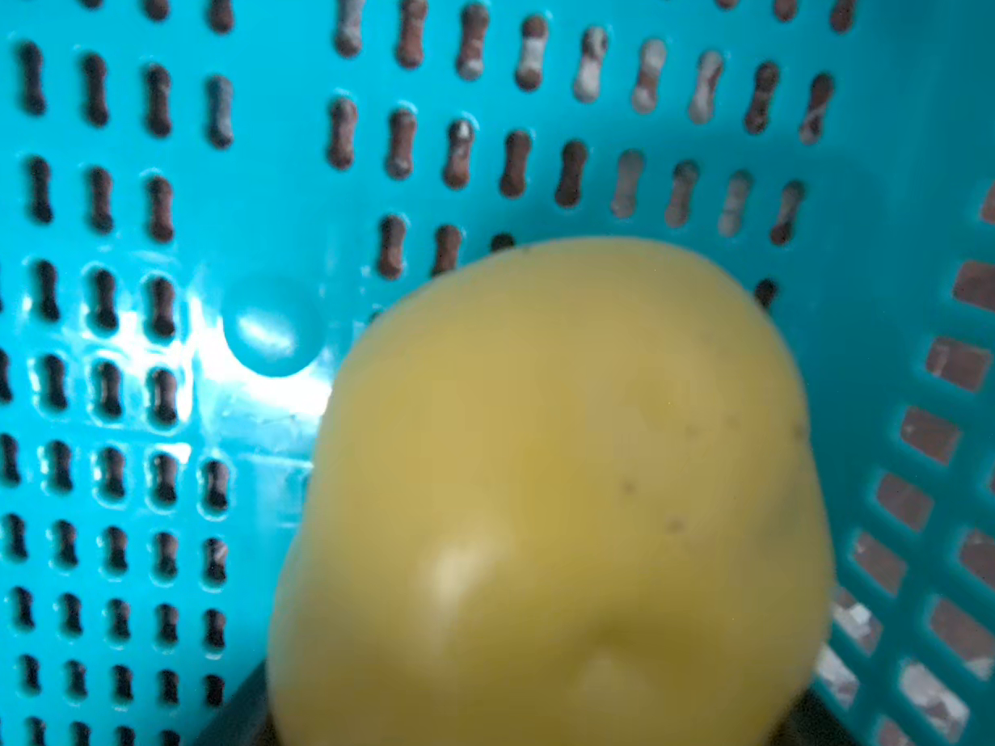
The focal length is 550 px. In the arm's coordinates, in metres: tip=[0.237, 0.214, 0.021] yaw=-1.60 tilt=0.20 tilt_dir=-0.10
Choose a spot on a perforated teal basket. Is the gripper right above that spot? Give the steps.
Perforated teal basket: pixel (166, 90)
Spot straight below the gripper: (520, 588)
Gap right in the image: about -0.055 m
Gap up in the image: about 0.084 m
Image right, in the arm's axes = (cos(yaw), sin(yaw)) = (cos(-1.60), sin(-1.60)) = (-0.029, -1.000)
Image up, in the arm's axes = (-sin(yaw), cos(yaw)) = (1.000, -0.029)
Move = gap right * image right + gap up * image up = -0.055 * (-0.029, -1.000) + 0.084 * (1.000, -0.029) = (0.086, 0.053) m
Goal = tip + move = (0.237, 0.214) + (0.086, 0.053) = (0.323, 0.267) m
Length of the move = sqrt(0.086^2 + 0.053^2) = 0.101 m
Lined up (within 0.02 m)? 0.101 >= 0.02, so no
